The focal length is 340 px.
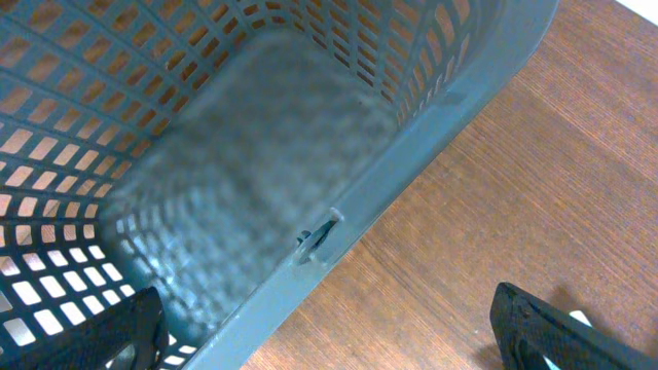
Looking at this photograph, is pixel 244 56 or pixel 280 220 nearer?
pixel 280 220

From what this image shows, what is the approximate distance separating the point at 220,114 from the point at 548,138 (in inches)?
15.45

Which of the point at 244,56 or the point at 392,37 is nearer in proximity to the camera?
the point at 392,37

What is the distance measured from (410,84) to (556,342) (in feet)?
0.90

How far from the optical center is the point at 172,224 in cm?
40.7

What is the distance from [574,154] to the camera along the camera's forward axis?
0.38m

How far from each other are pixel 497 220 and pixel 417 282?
11.5cm

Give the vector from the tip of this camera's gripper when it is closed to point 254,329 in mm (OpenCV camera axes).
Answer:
(-31, 26, 43)

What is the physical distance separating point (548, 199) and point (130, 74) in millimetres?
460

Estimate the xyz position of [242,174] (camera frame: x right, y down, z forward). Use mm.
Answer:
(-106, -14, 402)

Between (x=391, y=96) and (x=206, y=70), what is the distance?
0.22 m

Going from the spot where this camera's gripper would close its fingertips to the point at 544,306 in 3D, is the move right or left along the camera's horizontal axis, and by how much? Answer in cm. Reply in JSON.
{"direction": "right", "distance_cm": 5.1}

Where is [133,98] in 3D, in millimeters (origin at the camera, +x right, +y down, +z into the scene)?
(-200, -89, 335)

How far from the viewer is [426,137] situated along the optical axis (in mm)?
139

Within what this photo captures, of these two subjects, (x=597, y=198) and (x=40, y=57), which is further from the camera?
(x=597, y=198)

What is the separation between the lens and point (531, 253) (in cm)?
37.2

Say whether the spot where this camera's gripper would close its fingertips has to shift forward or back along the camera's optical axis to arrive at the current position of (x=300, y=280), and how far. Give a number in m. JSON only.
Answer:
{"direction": "forward", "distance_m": 0.042}

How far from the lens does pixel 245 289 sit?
1.266 feet

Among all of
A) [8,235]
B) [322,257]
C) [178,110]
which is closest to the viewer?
[322,257]

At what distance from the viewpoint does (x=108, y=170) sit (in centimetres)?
38.5

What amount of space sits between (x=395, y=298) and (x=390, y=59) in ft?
0.86

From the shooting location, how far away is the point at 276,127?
0.40 m

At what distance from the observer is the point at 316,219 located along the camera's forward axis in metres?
0.39

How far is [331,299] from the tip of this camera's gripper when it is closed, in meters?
0.32

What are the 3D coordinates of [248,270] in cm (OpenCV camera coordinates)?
(-9.6, 9.9, 38.8)

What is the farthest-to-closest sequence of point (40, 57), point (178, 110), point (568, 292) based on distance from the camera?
1. point (178, 110)
2. point (568, 292)
3. point (40, 57)

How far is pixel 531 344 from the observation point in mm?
76
